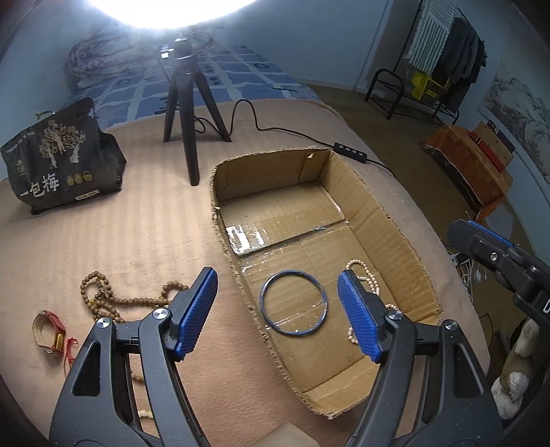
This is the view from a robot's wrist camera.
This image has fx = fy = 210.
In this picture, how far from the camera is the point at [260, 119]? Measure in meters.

Roughly 0.414m

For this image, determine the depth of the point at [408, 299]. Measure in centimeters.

Roughly 20.1cm

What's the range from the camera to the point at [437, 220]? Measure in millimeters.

Roughly 836mm

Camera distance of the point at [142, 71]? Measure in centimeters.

Roughly 60.9cm

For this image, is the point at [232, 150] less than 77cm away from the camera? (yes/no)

Yes

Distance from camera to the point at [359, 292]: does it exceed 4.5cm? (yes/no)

Yes

